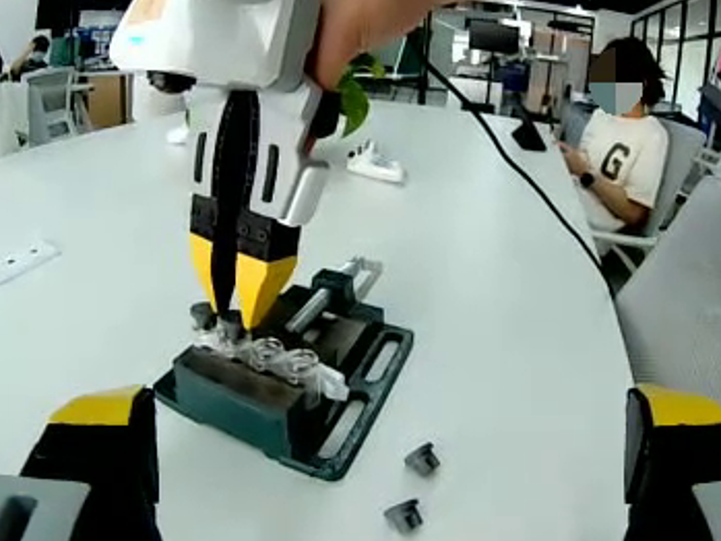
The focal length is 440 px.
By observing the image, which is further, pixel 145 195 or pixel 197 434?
pixel 145 195

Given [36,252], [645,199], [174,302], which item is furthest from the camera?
[645,199]

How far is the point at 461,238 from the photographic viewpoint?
0.535 meters

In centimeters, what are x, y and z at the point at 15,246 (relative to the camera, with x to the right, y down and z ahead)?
(-41.9, -1.0, 40.7)

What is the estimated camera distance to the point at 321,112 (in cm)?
19.3

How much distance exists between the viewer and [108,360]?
0.282 metres

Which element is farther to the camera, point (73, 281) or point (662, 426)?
point (73, 281)

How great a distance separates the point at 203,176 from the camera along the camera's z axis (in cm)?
21.9

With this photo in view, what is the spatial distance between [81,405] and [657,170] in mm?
1261

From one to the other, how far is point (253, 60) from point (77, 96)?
3248mm

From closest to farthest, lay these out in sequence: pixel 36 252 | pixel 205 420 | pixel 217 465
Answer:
pixel 217 465
pixel 205 420
pixel 36 252

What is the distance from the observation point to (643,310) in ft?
1.147

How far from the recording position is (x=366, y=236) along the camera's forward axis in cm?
52.0

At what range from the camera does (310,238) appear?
505 mm

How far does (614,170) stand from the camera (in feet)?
3.542

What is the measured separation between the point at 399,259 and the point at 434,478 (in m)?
0.280

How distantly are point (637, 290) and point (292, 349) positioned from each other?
1.099 feet

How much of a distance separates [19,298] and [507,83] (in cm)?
452.6

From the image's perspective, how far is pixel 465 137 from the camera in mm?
1160

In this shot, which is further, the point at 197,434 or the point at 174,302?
the point at 174,302

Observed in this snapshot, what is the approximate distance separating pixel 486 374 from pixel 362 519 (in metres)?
0.149

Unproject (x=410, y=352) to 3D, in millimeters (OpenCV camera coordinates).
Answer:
(37, 62, 327)

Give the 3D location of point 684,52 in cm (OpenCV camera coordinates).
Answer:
(357.8, -225.8, 335.6)
